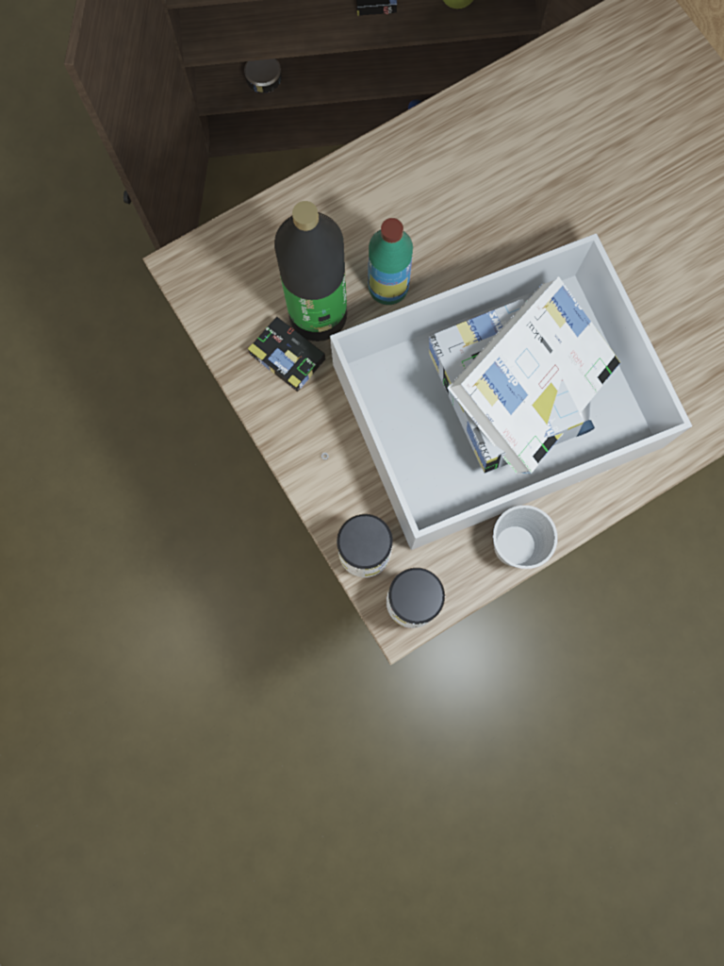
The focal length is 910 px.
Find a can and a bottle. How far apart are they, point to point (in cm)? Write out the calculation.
Can: at (364, 544), depth ≈ 120.0 cm
Bottle: at (312, 272), depth ≈ 114.1 cm
Gap across the image ≈ 35.0 cm
Depth gap = 120.0 - 114.1 = 5.9 cm
Total distance = √(gap across the image² + depth gap²) = √(35.0² + 5.9²) = 35.5 cm
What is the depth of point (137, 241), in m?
2.278
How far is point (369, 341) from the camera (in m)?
1.308
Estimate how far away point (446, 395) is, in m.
1.352
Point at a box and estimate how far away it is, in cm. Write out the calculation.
Location: (287, 354)
Edges: (261, 333), (312, 373)
Apparent size = √((312 - 261)² + (373 - 333)²) = 65 px
Actual size ≈ 9.8 cm
Distance from the camera = focal length × actual size / apparent size = 910 × 9.8 / 65 = 137.2 cm
